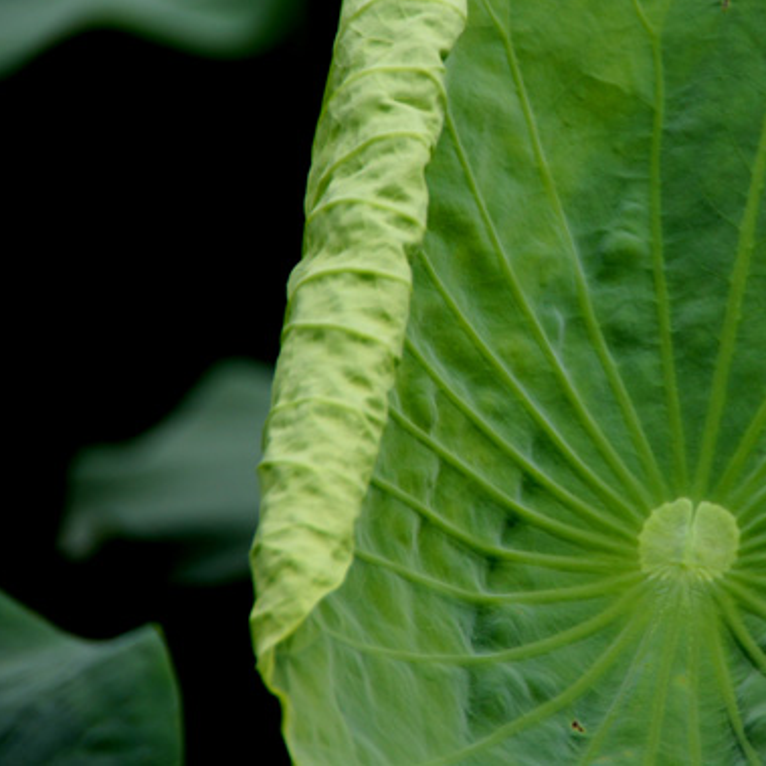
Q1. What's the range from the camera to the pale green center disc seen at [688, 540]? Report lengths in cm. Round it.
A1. Roughly 50 centimetres from the viewpoint.

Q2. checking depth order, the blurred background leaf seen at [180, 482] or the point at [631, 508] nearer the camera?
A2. The point at [631, 508], by the look of it.

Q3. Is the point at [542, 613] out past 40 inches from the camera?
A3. no

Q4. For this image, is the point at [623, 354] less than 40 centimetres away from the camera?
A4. no

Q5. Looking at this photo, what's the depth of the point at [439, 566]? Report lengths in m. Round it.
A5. Around 0.47 metres.

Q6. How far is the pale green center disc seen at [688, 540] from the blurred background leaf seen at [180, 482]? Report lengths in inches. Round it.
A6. About 10 inches, straight-line.

